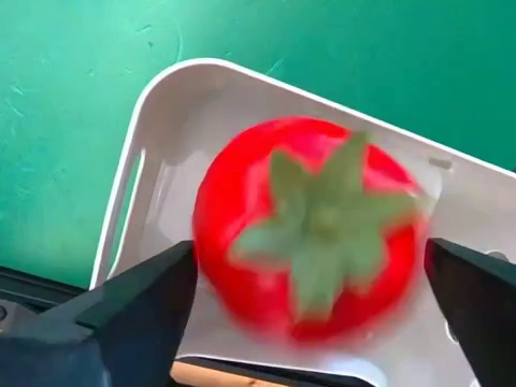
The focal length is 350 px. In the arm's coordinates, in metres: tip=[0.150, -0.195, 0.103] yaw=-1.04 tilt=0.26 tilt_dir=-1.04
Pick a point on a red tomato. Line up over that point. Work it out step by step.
Red tomato: pixel (305, 232)
Spot straight below the gripper: (309, 258)
Gap right in the picture: about -0.002 m
Gap up in the picture: about 0.009 m
Picture right, in the arm's axes = (cos(yaw), sin(yaw)) = (cos(-1.04), sin(-1.04)) = (0.506, -0.862)
Picture up, in the arm's axes = (-sin(yaw), cos(yaw)) = (0.862, 0.506)
Move = gap right * picture right + gap up * picture up = -0.002 * (0.506, -0.862) + 0.009 * (0.862, 0.506) = (0.007, 0.006) m
Target = tip + move = (0.150, -0.195) + (0.007, 0.006) = (0.157, -0.189) m
Distance to move = sqrt(0.007^2 + 0.006^2) = 0.009 m
Already lined up (within 0.02 m)? 0.009 < 0.02, so yes
